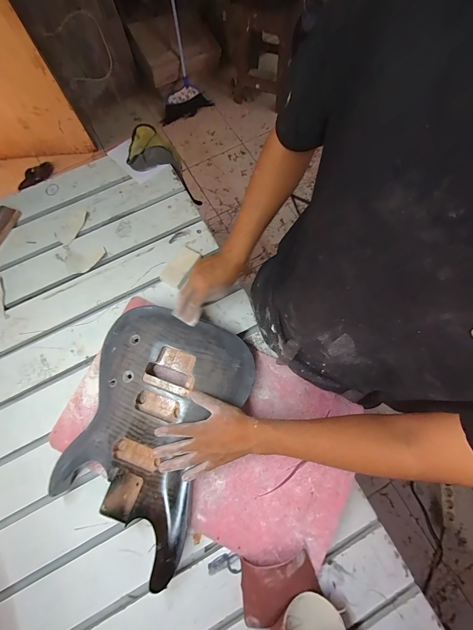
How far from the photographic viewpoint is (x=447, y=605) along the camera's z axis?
1.062 meters

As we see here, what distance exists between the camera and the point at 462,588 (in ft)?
3.539

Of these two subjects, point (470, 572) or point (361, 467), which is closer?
point (361, 467)

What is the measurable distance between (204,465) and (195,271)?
34.4 cm

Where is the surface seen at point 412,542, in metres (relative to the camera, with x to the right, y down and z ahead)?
(0.700, 0.904, 1.088)

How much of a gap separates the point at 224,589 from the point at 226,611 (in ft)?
0.097

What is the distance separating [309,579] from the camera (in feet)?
1.459

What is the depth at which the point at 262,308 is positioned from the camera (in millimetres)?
537

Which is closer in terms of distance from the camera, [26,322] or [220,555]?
[220,555]

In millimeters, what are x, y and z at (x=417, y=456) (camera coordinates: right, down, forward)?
(200, 157, 303)

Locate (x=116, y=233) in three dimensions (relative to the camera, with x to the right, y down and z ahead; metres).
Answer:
(-0.294, -0.202, 0.673)

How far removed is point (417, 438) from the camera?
30.9 centimetres

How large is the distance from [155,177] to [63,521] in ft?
2.536

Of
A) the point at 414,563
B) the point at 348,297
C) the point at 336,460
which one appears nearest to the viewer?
the point at 348,297

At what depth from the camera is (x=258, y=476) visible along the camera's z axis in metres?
0.497

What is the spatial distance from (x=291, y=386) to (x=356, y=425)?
0.185 m

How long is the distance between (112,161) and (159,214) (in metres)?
0.203

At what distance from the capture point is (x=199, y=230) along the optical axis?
2.191ft

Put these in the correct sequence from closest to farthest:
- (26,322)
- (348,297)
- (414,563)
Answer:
(348,297)
(26,322)
(414,563)

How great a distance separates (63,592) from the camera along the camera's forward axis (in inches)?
18.39

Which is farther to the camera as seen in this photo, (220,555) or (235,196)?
(235,196)

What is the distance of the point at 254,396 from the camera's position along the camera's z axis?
54.2 centimetres

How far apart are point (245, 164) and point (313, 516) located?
177.6 centimetres
